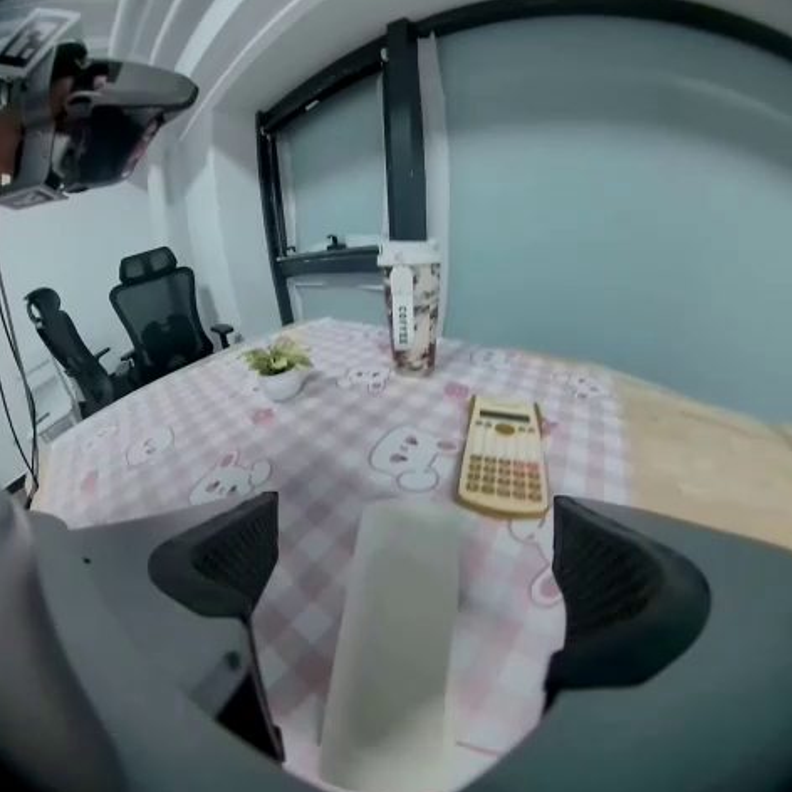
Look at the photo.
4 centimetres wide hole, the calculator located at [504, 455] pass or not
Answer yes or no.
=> No.
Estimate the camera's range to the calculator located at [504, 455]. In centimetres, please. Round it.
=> 21 centimetres.
